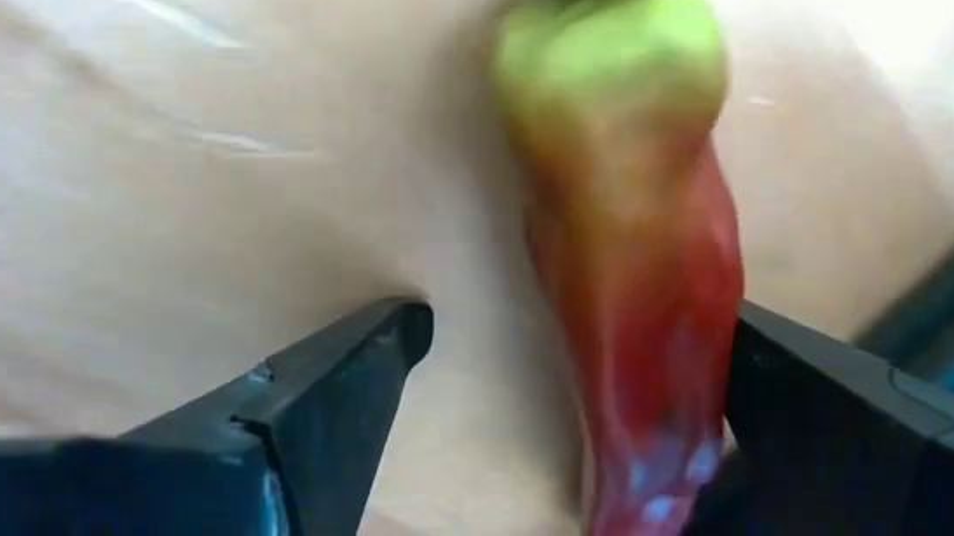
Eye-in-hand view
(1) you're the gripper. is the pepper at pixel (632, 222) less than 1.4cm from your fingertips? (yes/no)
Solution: No
